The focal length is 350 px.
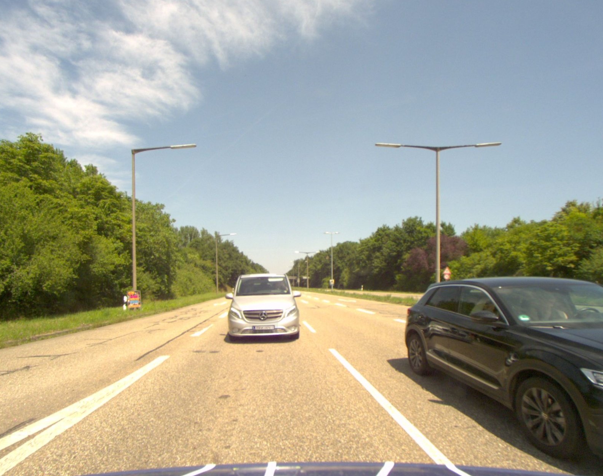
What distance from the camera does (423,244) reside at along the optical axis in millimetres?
54586

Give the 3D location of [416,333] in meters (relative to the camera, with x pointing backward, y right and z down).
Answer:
(-5.32, 1.75, 1.48)

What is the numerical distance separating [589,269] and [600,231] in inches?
148

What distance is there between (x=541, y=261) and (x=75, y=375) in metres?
35.1

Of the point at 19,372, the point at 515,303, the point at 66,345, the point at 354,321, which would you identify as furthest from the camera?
the point at 354,321

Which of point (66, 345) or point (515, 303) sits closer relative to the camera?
point (515, 303)

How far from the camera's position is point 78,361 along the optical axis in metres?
7.14

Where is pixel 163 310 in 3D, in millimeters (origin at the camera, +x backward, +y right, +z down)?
(-20153, -8483, 4442)

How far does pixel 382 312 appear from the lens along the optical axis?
1806 centimetres

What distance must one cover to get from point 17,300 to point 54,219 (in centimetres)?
458

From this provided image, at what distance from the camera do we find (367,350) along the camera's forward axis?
8017 millimetres

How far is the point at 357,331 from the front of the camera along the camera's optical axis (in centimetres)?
1128

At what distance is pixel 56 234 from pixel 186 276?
3887cm

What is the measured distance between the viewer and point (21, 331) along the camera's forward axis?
1053 cm

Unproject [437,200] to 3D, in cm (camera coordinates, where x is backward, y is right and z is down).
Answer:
(-2018, 733, -190)

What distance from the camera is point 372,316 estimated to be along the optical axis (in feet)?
53.0

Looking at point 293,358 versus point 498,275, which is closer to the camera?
point 293,358

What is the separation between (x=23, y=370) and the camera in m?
6.33

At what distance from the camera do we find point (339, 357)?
24.0 feet

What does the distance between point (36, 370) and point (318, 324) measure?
362 inches

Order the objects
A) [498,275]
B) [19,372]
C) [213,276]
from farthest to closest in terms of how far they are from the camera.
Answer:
[213,276] > [498,275] > [19,372]

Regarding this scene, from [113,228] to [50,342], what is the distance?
15996mm

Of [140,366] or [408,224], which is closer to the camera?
[140,366]
